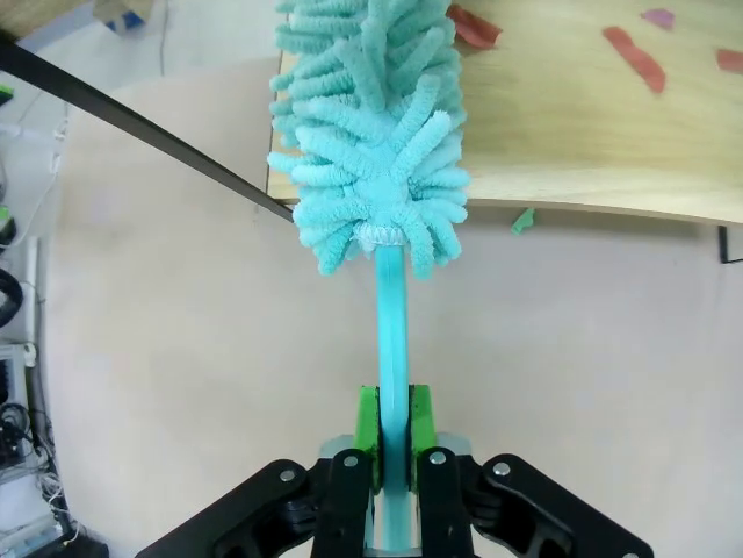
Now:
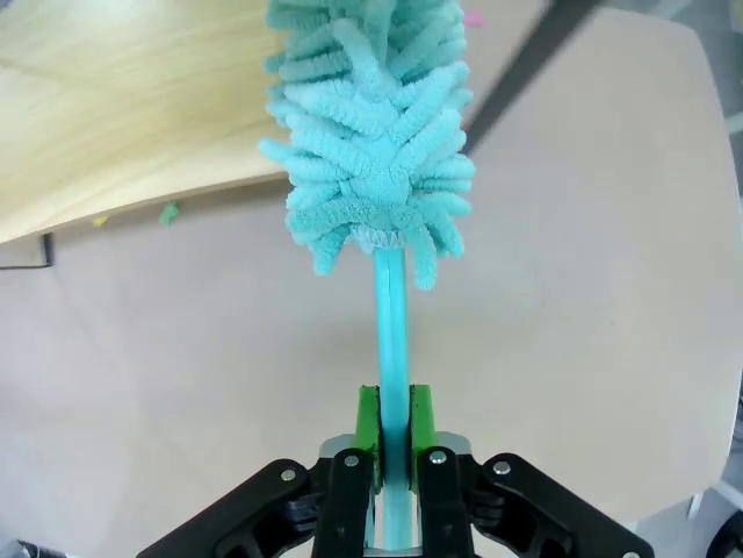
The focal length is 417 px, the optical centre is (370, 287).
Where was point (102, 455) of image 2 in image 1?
hidden
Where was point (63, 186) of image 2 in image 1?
[590, 166]
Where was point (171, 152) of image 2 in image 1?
[702, 180]
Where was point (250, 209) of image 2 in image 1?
[599, 238]
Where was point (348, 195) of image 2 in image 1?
moved
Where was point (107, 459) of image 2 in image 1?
hidden
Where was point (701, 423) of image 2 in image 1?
out of view
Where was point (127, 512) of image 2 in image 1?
hidden
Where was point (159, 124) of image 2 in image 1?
[690, 150]
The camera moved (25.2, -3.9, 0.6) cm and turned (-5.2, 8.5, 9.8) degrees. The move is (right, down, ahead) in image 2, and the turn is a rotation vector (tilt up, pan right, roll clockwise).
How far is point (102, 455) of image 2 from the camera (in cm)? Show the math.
Same point in image 1: hidden, so can't triangulate
Depth ≈ 37.6 cm
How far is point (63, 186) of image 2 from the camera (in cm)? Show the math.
Same point in image 1: (590, 166)
Lens distortion: too large to triangulate
Depth ≈ 19.2 cm
